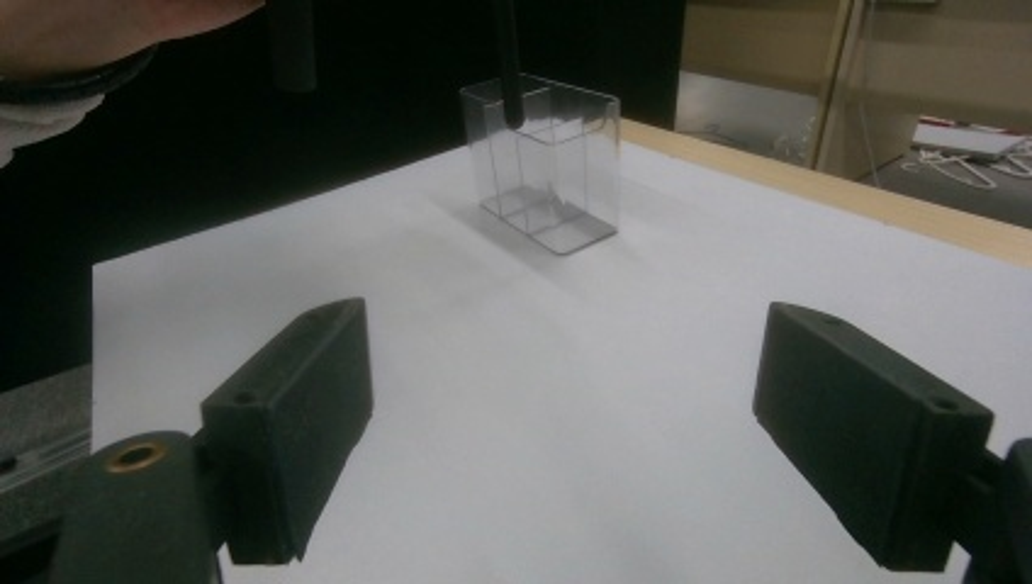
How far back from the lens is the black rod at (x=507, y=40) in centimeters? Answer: 29.5cm.
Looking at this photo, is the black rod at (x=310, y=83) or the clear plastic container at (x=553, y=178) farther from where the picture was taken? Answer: The clear plastic container.
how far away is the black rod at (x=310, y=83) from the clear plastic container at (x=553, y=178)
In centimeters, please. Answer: 15.9cm.
